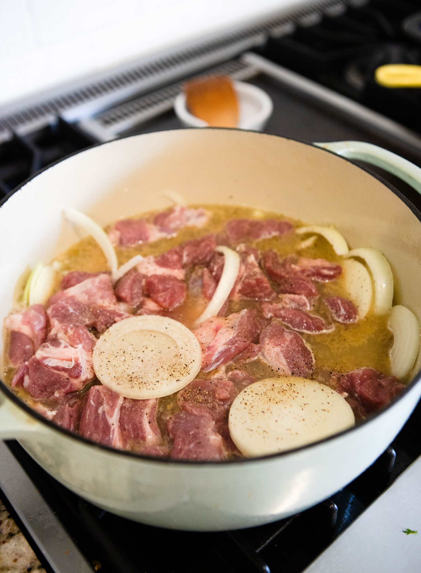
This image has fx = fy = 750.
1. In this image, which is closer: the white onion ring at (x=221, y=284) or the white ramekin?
The white onion ring
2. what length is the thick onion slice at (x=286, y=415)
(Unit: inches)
3.0 inches
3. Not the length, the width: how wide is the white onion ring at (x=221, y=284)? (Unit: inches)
0.4 inches
